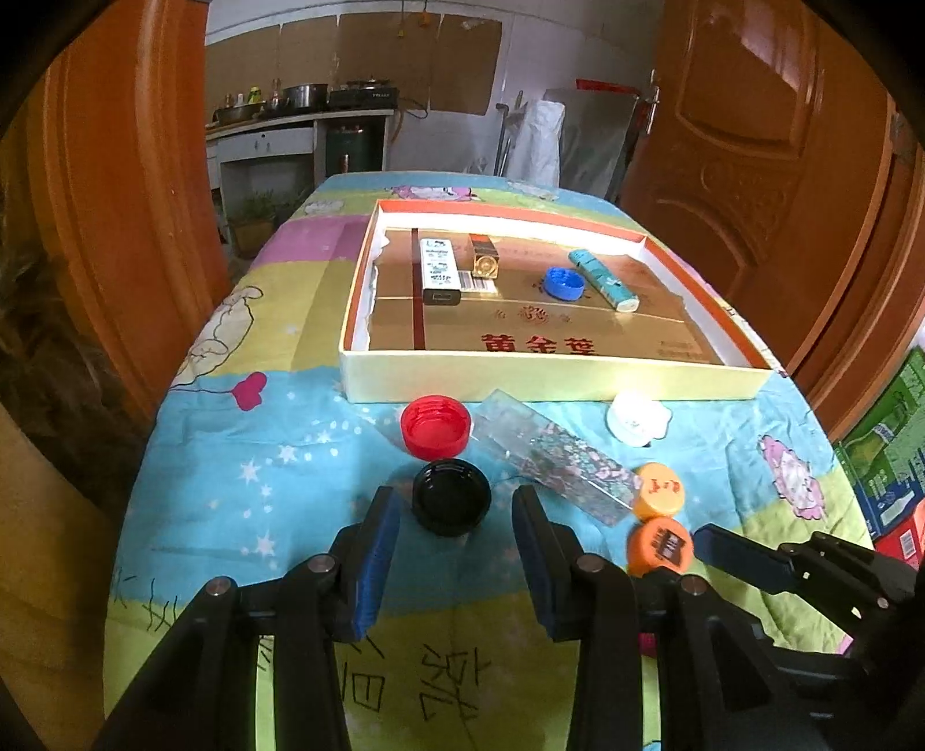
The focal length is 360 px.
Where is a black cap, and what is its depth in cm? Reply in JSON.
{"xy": [451, 494], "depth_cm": 13.4}
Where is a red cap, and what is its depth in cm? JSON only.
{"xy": [435, 423], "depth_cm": 15.7}
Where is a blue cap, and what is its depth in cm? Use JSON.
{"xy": [563, 282], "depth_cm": 24.7}
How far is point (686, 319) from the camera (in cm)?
27.1
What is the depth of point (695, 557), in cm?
13.0
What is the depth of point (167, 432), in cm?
13.7
